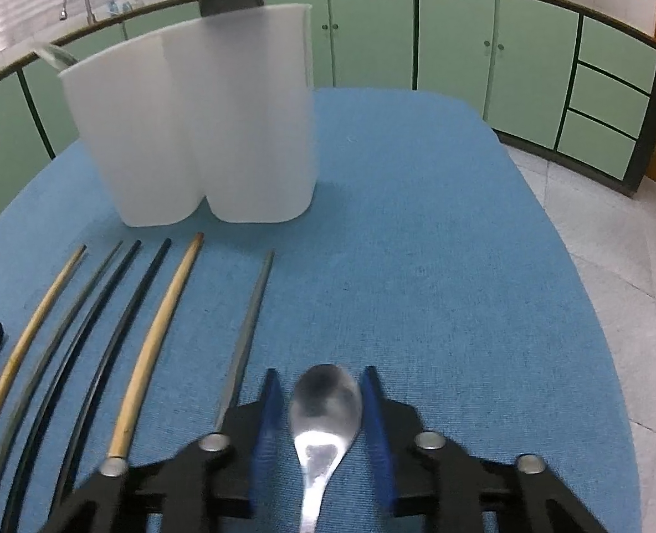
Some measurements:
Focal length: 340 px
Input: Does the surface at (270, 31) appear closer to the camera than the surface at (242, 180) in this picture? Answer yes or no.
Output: yes
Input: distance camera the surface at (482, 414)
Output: 11.4 cm
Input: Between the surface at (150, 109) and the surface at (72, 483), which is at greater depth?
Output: the surface at (150, 109)
